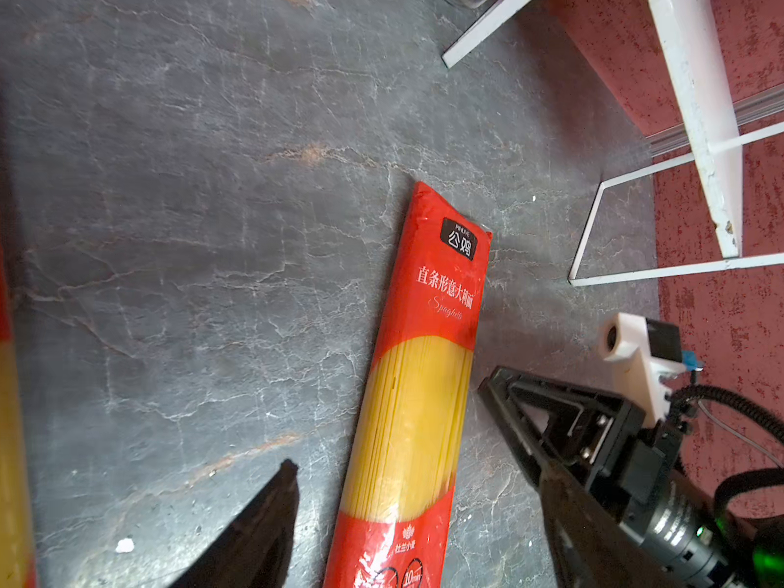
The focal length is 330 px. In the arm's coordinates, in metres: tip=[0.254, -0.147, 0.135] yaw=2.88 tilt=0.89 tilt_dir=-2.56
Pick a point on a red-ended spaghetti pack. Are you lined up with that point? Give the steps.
Red-ended spaghetti pack: at (392, 525)
Going straight down, the gripper lands at: (275, 414)
Error right in the image: about 0.065 m
Error up in the image: about -0.066 m
Image right, in the arm's axes = (cos(yaw), sin(yaw)) = (cos(2.88), sin(2.88)) = (-0.966, 0.259)
Image up, in the arm's axes = (-sin(yaw), cos(yaw)) = (-0.259, -0.966)
Move = error right * image right + error up * image up = 0.065 * (-0.966, 0.259) + (-0.066) * (-0.259, -0.966) = (-0.046, 0.081) m
New position = tip + move = (0.254, -0.147) + (-0.046, 0.081) = (0.208, -0.066) m
Length of the move = sqrt((-0.046)^2 + 0.081^2) = 0.093 m
Lined up (within 0.02 m)? 0.093 >= 0.02, so no
